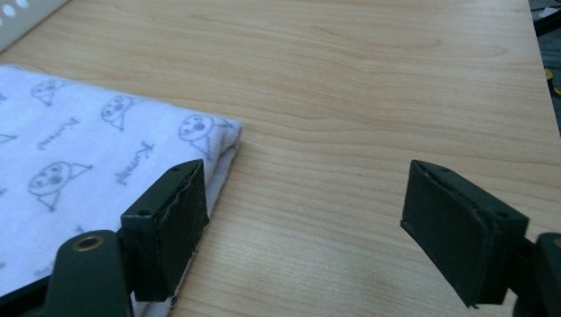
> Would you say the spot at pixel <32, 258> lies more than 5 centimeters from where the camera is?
Yes
